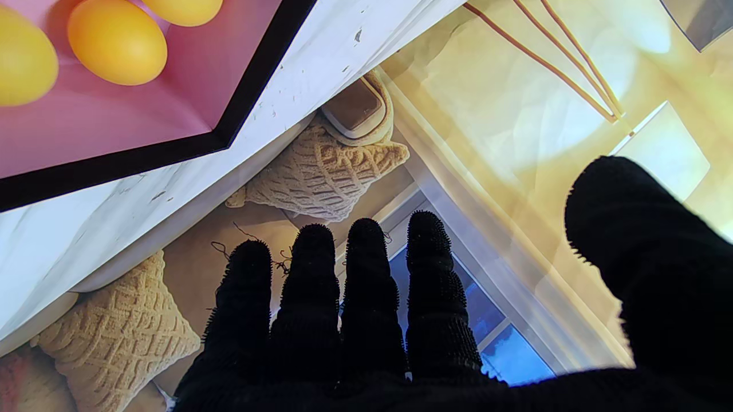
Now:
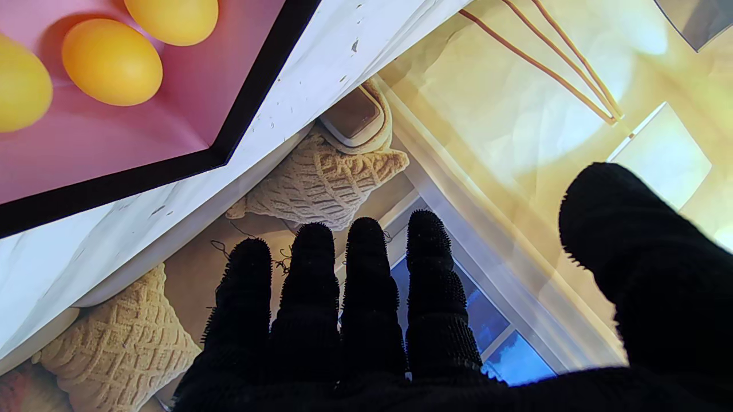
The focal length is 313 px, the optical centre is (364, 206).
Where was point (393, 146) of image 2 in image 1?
[393, 139]
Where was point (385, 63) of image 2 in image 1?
[387, 55]
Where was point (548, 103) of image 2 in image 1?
[550, 99]
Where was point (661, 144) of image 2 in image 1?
[661, 143]
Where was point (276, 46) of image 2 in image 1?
[280, 29]
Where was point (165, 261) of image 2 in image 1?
[164, 248]
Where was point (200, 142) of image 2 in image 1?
[203, 125]
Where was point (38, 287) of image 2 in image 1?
[38, 269]
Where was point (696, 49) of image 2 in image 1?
[699, 49]
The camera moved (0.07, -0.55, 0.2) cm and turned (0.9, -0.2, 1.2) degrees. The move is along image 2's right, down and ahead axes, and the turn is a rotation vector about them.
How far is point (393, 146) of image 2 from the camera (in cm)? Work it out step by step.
In image 1: (393, 139)
Lens distortion: small
Without the rotation = (393, 139) rotated by (-0.9, 0.2, -1.2) degrees = (393, 144)
Shift in y = 144 − 146 = -2 px, too small to triangulate
Estimated depth ≈ 56.9 cm
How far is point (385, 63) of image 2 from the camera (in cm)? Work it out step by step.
In image 1: (387, 55)
Lens distortion: small
Without the rotation = (387, 55) rotated by (-0.9, 0.2, -1.2) degrees = (385, 61)
Shift in y = 61 − 63 = -2 px, too small to triangulate
Estimated depth ≈ 50.6 cm
